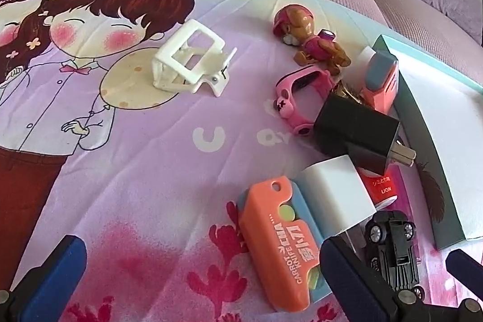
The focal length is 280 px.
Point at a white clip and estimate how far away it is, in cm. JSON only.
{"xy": [163, 80], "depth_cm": 19.0}
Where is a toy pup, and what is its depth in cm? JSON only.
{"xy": [293, 25], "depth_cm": 21.4}
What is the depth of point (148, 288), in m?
0.122
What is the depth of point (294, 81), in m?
0.191
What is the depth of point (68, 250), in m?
0.091
